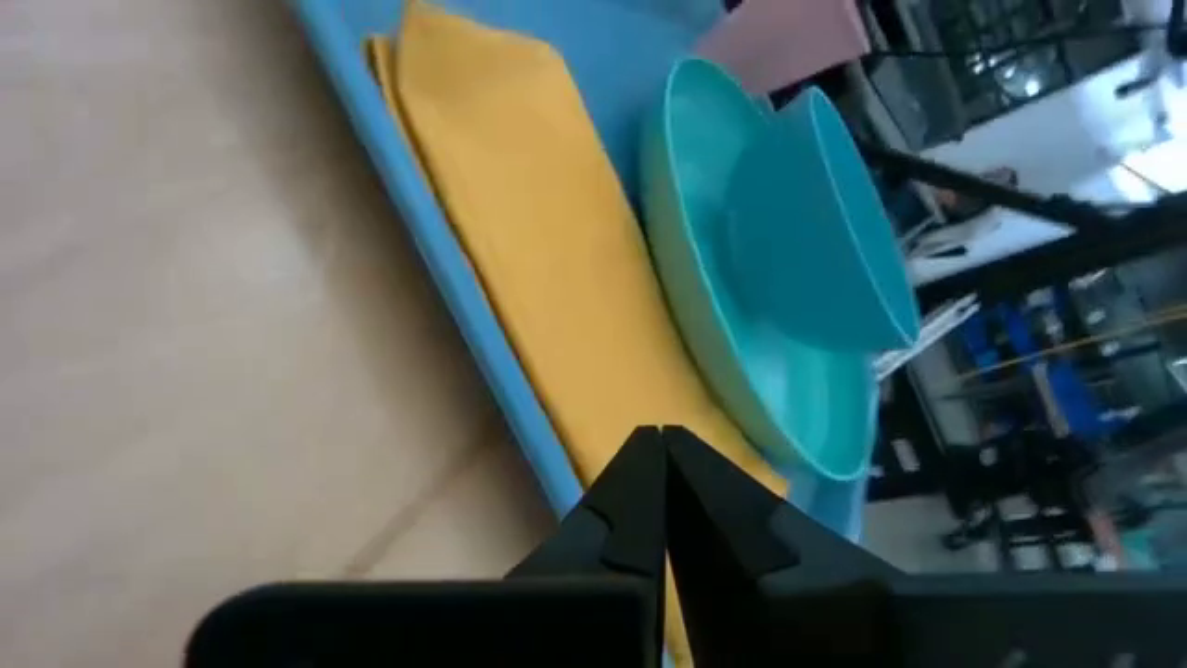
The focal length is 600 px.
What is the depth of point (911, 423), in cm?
73.2
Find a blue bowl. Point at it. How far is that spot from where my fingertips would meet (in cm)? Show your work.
Where the fingertips would meet: at (654, 445), depth ~ 11.0 cm
Blue bowl: at (818, 266), depth ~ 28.2 cm
Ahead = object depth - fingertip depth = 28.2 - 11.0 = 17.2 cm
Right of the fingertips ~ 9.3 cm
Down from the fingertips ~ -5.4 cm
Straight-line distance = sqrt(ahead**2 + right**2 + down**2) = sqrt(17.2**2 + 9.3**2 + (-5.4)**2) = 20.3 cm
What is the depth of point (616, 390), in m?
0.227
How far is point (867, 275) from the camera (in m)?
0.267
